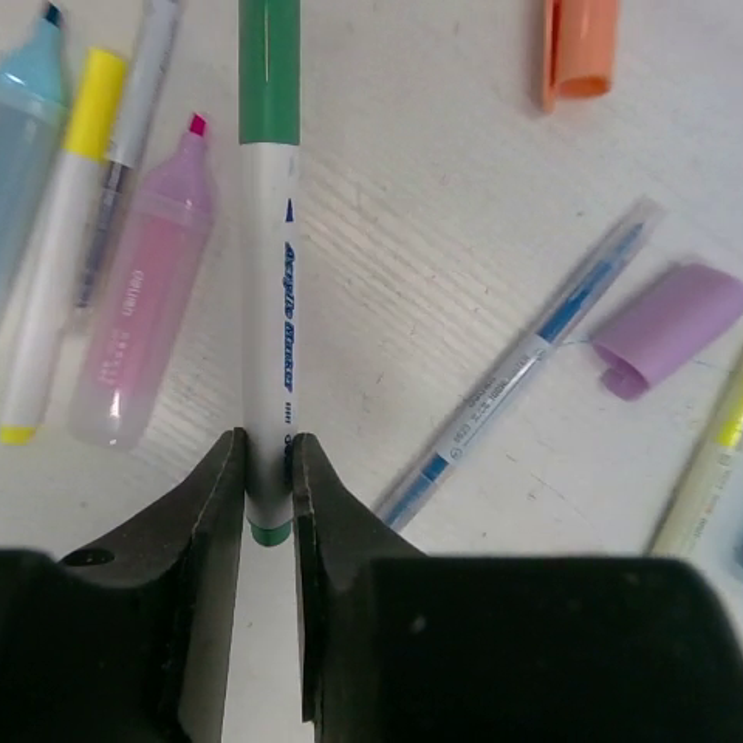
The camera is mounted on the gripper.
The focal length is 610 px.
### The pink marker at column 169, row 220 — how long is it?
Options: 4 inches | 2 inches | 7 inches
4 inches

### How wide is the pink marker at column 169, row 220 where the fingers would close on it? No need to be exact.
1 inch

